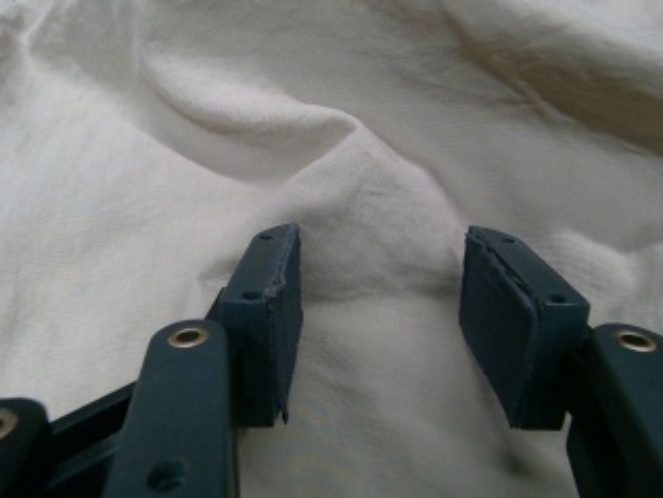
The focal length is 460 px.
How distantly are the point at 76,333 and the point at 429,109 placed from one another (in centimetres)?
14.0

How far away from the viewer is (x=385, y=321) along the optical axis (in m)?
0.13

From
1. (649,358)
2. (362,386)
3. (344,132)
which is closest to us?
(649,358)

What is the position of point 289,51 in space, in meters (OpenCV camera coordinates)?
(-0.016, -0.078, 0.178)

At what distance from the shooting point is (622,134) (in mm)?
155

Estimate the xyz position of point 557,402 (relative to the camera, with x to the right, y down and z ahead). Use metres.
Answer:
(0.040, 0.027, 0.078)

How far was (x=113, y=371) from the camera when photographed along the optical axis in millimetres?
129

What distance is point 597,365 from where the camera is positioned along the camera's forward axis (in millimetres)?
68

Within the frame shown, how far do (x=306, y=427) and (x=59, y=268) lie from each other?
0.330 ft

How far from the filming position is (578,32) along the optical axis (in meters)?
0.14

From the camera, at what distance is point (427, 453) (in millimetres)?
104

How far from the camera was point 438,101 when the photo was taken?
6.57 inches

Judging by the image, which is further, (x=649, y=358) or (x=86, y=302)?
(x=86, y=302)

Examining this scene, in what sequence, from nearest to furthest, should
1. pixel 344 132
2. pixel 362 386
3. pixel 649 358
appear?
1. pixel 649 358
2. pixel 362 386
3. pixel 344 132

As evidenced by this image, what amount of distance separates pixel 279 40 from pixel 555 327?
153 millimetres

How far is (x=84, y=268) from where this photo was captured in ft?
0.50

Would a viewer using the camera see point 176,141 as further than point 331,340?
Yes

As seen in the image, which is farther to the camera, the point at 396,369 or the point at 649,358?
the point at 396,369

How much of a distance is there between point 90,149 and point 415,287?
5.23 inches

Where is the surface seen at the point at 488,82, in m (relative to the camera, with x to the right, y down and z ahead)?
(0.058, -0.061, 0.165)

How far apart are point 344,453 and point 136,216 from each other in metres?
0.11

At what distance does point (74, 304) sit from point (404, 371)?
0.343 feet

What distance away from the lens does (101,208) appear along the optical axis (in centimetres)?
16.3
